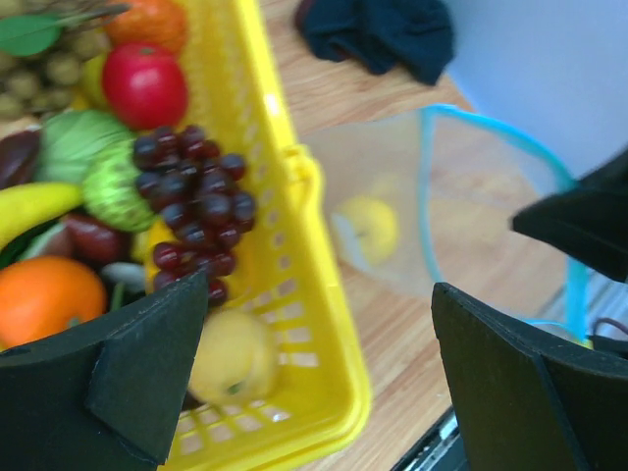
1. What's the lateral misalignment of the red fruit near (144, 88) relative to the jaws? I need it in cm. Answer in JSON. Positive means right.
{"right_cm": -16}
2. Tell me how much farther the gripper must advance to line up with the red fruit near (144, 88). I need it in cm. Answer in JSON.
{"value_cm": 24}
